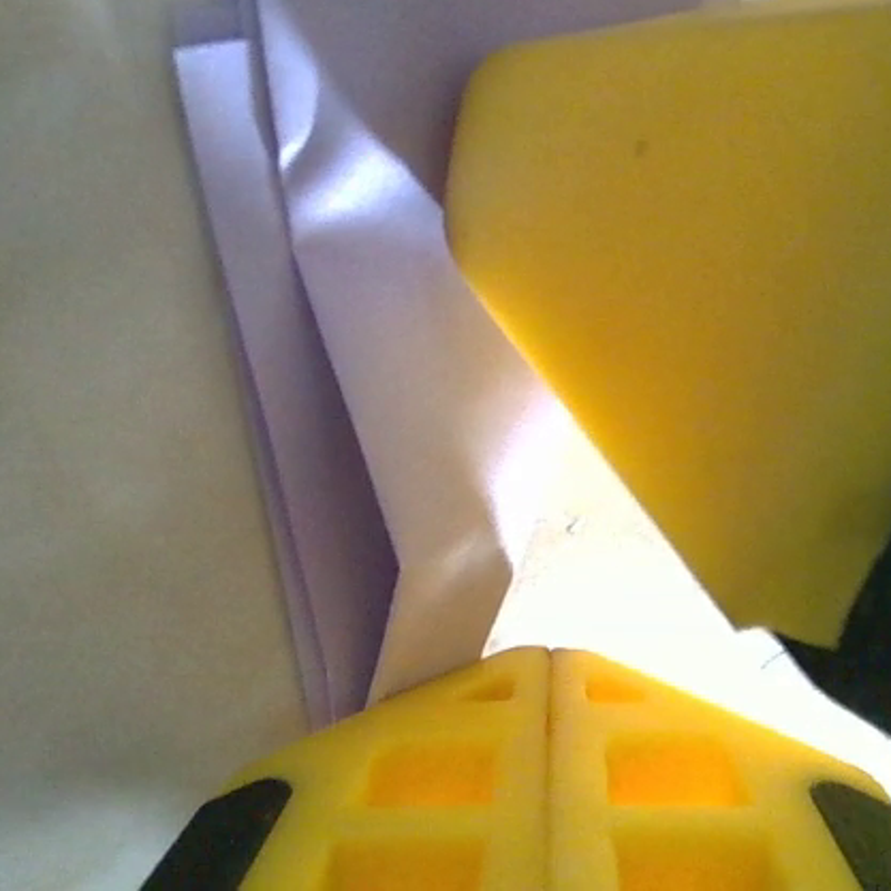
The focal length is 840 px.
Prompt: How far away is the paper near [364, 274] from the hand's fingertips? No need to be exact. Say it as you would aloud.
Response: two inches

